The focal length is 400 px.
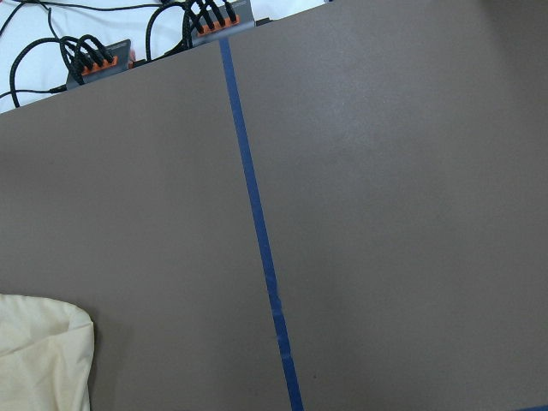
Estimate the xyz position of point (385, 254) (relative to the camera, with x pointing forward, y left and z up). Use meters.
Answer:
(0.346, -0.097, -0.044)

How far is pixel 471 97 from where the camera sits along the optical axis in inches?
13.98

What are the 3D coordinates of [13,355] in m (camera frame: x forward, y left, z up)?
(0.387, 0.257, -0.149)

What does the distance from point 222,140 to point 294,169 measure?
0.264 feet

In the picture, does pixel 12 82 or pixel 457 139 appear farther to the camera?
pixel 12 82

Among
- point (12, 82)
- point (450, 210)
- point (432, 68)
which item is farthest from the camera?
point (12, 82)

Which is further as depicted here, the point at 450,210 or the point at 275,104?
the point at 275,104

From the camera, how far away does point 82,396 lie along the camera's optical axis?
1.184 feet

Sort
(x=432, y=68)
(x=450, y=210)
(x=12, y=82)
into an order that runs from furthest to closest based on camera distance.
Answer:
(x=12, y=82) → (x=432, y=68) → (x=450, y=210)

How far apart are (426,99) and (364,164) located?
0.271ft

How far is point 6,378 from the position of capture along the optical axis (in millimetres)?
387

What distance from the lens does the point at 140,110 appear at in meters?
0.42

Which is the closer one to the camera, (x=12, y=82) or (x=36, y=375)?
(x=36, y=375)

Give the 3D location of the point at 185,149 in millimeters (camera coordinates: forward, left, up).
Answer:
(403, 91, 56)

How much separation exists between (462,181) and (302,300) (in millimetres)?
174

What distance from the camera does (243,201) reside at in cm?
38.0

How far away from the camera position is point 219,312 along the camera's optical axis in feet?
1.20

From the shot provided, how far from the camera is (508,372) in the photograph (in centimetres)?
31.2

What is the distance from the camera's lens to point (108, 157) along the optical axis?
16.50 inches

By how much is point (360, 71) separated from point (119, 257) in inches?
11.75

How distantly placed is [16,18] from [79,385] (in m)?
0.57

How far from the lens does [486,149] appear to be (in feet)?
1.13

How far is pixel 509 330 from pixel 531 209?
10.1 cm
